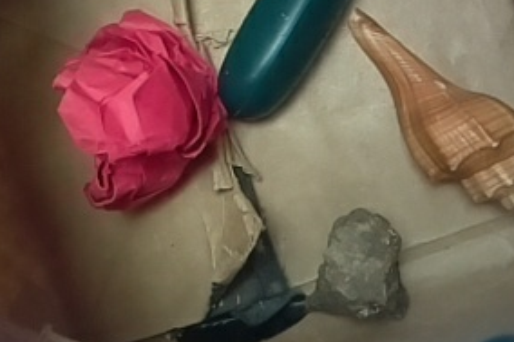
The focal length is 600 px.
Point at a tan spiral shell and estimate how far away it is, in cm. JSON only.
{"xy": [464, 136], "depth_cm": 18.0}
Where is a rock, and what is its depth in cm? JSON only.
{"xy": [359, 277], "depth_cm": 18.5}
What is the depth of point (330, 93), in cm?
21.0
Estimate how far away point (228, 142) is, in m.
0.210
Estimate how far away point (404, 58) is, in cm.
19.6
